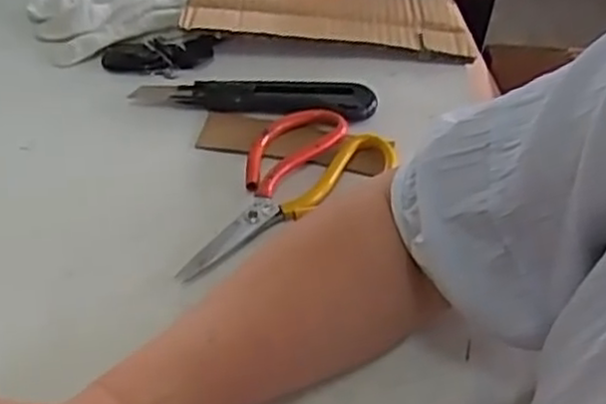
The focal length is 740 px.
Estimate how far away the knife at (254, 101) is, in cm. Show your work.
Edges: (131, 95), (377, 103)
Physical size across the view ~ 18.9 cm
Size in pixels = sqrt((377 - 131)**2 + (103 - 95)**2) = 246 px
Distance = focal length * physical size / size in pixels = 740 * 18.9 / 246 = 56.9 cm
